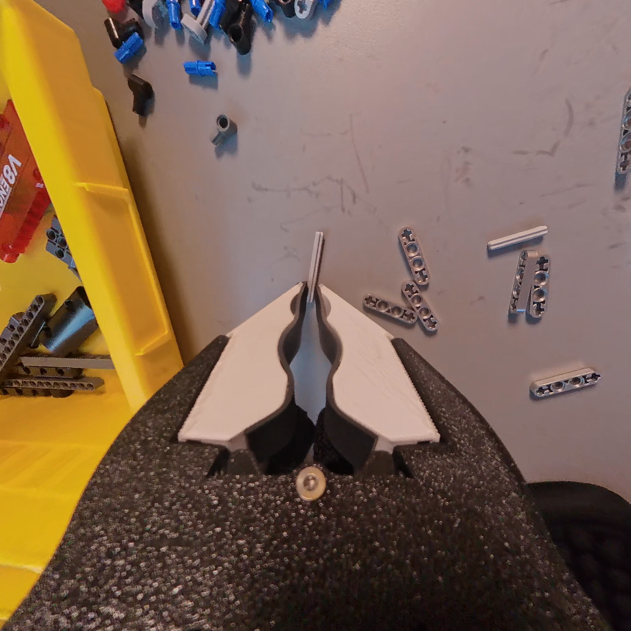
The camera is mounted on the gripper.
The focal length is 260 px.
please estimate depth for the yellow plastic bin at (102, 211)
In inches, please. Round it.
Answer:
Roughly 5 in.
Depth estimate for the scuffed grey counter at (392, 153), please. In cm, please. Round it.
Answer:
The depth is 13 cm.
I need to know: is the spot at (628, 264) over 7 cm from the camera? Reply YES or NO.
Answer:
YES
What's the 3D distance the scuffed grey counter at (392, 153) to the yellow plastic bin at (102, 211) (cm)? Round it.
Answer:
Just about 14 cm.
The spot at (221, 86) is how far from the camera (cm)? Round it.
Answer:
Estimated at 13 cm.
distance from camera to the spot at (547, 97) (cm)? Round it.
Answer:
I'd say 11 cm.
